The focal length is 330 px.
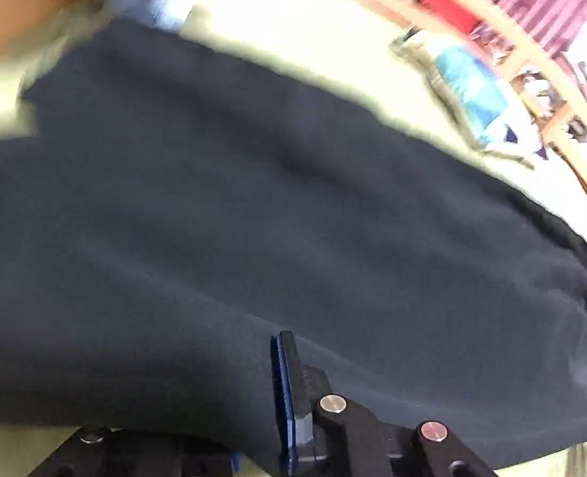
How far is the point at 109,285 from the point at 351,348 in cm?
14.1

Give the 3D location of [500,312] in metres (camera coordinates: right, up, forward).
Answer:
(0.183, -0.061, 0.244)

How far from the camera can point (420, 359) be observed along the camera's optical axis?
200 mm

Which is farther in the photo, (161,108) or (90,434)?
(161,108)

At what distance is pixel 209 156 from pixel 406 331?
18.3 centimetres

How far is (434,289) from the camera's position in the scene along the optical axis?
0.765ft

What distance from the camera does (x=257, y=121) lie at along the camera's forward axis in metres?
0.259

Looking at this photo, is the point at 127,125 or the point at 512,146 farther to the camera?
the point at 512,146

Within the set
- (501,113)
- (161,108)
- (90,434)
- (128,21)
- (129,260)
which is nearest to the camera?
(90,434)

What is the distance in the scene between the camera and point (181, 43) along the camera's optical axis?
296 millimetres

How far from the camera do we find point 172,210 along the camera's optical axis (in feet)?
0.627

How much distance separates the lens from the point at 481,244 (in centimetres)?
30.6

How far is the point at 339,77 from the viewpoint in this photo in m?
0.430

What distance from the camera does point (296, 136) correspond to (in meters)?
0.269

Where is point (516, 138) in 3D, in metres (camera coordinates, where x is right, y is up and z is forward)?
(0.432, 0.197, 0.510)

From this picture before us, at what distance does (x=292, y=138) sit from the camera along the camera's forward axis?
0.265m

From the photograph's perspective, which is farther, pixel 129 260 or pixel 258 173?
pixel 258 173

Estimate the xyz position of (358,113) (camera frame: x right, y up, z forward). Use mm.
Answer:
(73, 136, 338)

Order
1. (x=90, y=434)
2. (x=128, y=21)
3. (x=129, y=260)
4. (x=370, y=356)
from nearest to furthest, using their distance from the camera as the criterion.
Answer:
(x=90, y=434) < (x=129, y=260) < (x=370, y=356) < (x=128, y=21)

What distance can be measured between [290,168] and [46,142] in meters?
0.182

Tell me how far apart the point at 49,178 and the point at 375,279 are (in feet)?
0.739

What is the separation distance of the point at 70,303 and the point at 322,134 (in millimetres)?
241

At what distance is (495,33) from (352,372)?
2.503 meters
